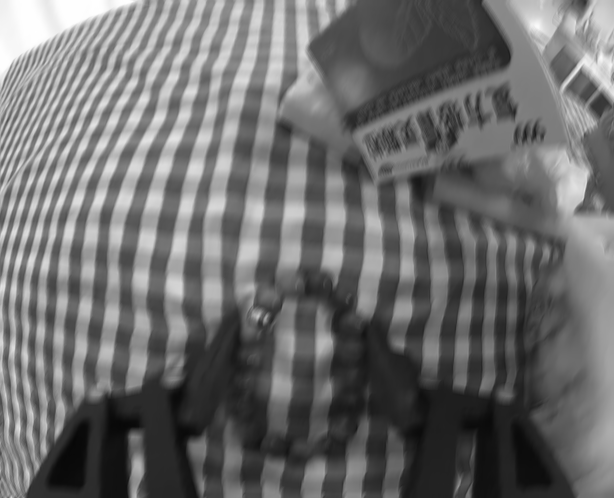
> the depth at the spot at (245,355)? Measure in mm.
102 millimeters
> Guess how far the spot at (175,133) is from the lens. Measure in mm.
130 millimeters
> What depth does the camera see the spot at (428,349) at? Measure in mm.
114 millimeters
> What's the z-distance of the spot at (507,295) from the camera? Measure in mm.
123 millimeters
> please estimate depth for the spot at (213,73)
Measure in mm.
146 millimeters
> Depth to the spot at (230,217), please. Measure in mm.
119 millimeters
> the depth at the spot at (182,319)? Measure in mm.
109 millimeters
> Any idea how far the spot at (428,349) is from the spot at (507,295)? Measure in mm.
61 millimeters
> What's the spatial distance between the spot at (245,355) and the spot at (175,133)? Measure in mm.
121 millimeters
